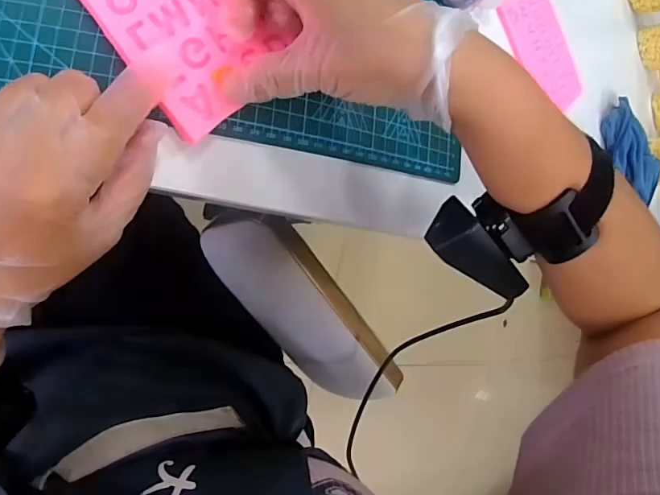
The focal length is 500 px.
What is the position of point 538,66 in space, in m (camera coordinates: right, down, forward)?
(0.201, -0.158, 0.410)

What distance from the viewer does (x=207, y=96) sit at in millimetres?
229

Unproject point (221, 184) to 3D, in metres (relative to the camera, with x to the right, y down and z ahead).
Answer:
(-0.055, -0.032, 0.246)

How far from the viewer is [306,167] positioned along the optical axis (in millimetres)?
278

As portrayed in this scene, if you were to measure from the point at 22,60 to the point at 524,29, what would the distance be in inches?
15.76

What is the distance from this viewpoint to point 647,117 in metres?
0.628

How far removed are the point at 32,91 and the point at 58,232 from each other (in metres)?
0.057

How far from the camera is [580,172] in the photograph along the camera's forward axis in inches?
8.58

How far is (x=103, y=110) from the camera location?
0.173 meters

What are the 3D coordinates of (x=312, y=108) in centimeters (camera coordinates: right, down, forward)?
(-0.9, -7.9, 27.4)

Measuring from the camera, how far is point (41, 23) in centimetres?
18.7

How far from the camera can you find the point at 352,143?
0.291m

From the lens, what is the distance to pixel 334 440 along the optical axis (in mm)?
1123

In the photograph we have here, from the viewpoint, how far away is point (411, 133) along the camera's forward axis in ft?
1.050
